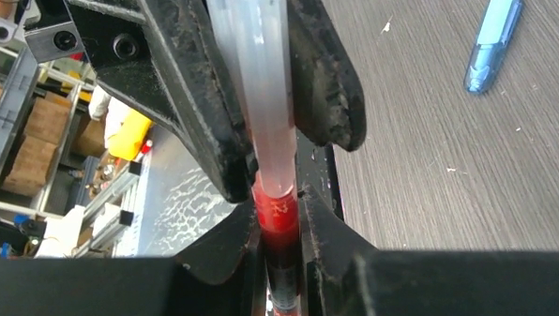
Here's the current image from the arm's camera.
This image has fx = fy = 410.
Prompt: camera distance: the surface at <523, 282> less than the red pen cap located at <276, 210>? Write 1 for yes and 0 for no.
Response: 1

Prompt: Assess if the surface at <370, 21> is at a larger distance from the camera than the surface at <132, 114>. Write 1 for yes and 0 for no.
Response: 0

Prompt: Guess how far the surface at <385, 67> is from the lens. Reply in plain English.
Response: Close to 414 millimetres.

Prompt: Check whether the distance from the camera to the surface at <12, 209> is below 7000 millimetres. Write 1 for yes and 0 for no.
Response: 1

Prompt: Is it the case that the surface at <522, 177> lies farther from the camera than the surface at <396, 52>? Write 1 for yes and 0 for no.
Response: 0

Prompt: Q: distance between the surface at <12, 209> and the red pen cap located at <276, 210>? Reply in plain English.
Response: About 3953 millimetres.

Prompt: Give me the direct distance from the surface at <523, 282> to the surface at <385, 67>. Reply in plain English.
Response: About 406 millimetres.

